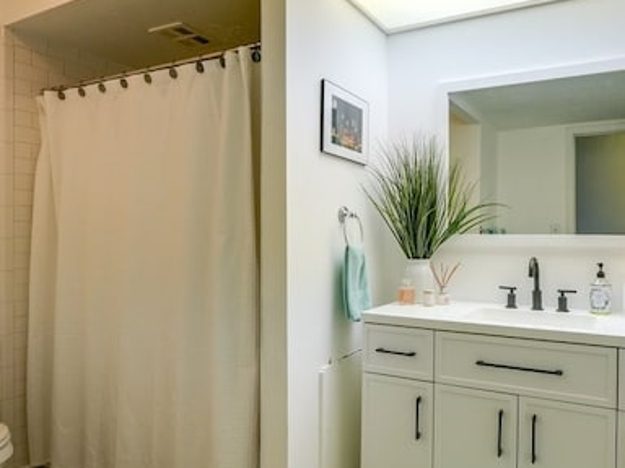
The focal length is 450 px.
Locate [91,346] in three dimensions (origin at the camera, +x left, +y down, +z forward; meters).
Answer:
(1.00, 0.53, 2.32)

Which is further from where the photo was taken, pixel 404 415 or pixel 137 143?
pixel 137 143

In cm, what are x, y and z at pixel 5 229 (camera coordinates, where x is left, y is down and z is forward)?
(150, -2, 259)

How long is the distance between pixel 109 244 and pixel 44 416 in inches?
40.5

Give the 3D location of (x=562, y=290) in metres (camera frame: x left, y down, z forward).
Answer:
(-1.12, 0.25, 1.85)

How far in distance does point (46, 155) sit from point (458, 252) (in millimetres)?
2118

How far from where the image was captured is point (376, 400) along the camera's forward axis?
1.85 metres

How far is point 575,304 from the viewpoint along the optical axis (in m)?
1.83

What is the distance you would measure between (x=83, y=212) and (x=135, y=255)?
43cm

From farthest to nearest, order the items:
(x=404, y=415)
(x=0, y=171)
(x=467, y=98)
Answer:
(x=0, y=171) → (x=467, y=98) → (x=404, y=415)

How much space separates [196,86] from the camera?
200cm

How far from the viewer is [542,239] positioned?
191 centimetres

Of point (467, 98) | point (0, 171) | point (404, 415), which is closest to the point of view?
point (404, 415)

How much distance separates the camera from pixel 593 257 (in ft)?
5.91

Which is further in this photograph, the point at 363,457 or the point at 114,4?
the point at 114,4

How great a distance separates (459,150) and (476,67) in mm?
406

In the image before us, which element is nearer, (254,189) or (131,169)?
(254,189)

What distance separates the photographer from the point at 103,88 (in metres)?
2.33

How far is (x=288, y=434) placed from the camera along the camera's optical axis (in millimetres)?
1705

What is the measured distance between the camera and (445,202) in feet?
6.91

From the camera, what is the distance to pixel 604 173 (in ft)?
5.87

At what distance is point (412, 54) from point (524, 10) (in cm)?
57

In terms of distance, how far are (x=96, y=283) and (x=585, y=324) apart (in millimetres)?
2147
